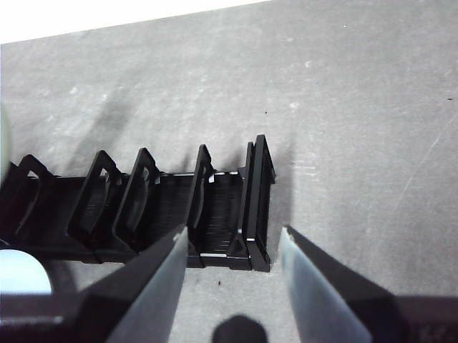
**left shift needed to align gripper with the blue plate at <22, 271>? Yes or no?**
yes

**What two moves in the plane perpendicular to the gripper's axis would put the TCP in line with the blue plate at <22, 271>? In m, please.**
You'd move 0.254 metres to the left and 0.181 metres down.

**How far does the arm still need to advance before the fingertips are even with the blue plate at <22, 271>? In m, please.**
Looks like 0.212 metres.

